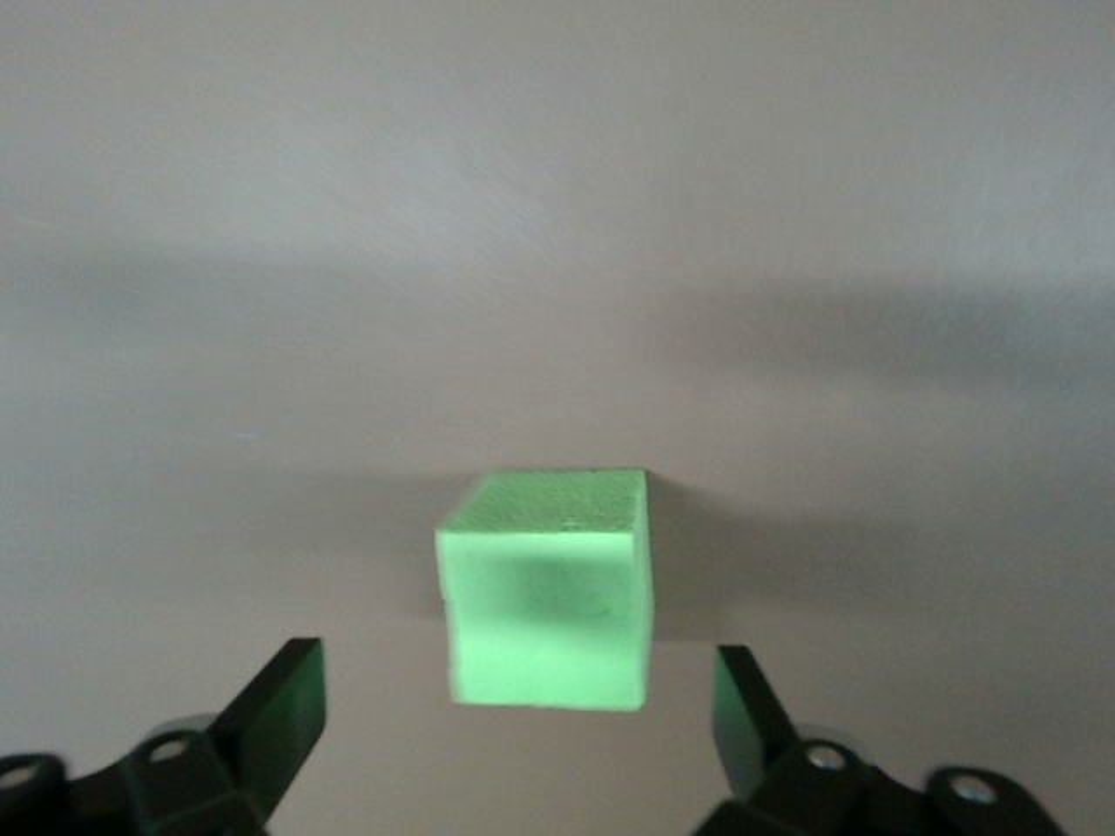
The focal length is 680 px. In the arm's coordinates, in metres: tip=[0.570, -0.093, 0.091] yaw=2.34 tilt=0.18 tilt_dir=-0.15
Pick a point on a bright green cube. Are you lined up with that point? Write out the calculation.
Bright green cube: pixel (544, 552)
Spot straight below the gripper: (548, 604)
Error right in the picture ≈ -0.001 m
Error up in the picture ≈ 0.018 m
Picture right, in the arm's axes = (cos(yaw), sin(yaw)) = (cos(2.34), sin(2.34)) = (-0.696, 0.718)
Picture up, in the arm's axes = (-sin(yaw), cos(yaw)) = (-0.718, -0.696)
Move = error right × picture right + error up × picture up = -0.001 × (-0.696, 0.718) + 0.018 × (-0.718, -0.696) = (-0.012, -0.013) m
Goal = tip + move = (0.570, -0.093) + (-0.012, -0.013) = (0.558, -0.106) m
Length of the move = √((-0.012)² + (-0.013)²) = 0.018 m
Lined up (within 0.02 m)? 0.018 < 0.02, so yes
